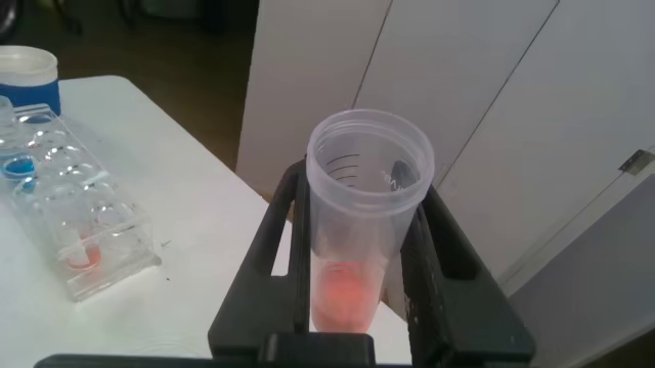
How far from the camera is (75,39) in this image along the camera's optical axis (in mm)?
2223

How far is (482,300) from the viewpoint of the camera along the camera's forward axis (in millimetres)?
73

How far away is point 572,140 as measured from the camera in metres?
0.67

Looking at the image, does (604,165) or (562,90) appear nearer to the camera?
(604,165)

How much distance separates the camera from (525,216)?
0.75 metres

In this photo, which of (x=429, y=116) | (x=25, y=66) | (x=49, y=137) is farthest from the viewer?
(x=429, y=116)

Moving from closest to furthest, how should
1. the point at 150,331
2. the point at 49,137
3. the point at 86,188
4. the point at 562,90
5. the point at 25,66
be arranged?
the point at 150,331, the point at 86,188, the point at 49,137, the point at 25,66, the point at 562,90

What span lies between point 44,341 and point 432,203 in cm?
35.5

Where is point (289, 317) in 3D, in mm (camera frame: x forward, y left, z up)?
(68, 7, -27)

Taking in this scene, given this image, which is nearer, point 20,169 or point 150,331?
point 150,331

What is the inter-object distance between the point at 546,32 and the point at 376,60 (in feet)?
1.52

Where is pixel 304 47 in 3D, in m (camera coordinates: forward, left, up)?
(1.133, 0.070, 0.479)

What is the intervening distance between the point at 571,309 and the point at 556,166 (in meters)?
0.43

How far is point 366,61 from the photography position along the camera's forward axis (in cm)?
108.6

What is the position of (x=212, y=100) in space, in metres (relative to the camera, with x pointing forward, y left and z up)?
(2.089, 0.710, 0.548)

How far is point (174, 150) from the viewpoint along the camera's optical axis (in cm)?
51.4

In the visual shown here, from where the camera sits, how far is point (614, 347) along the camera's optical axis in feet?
2.55

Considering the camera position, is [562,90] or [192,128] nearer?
[562,90]

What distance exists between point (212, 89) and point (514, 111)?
187.2cm

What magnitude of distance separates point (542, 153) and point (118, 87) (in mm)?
884

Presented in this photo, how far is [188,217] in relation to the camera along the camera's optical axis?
1.391ft

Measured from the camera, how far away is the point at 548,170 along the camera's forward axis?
2.345ft

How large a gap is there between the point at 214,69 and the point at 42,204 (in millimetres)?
2329
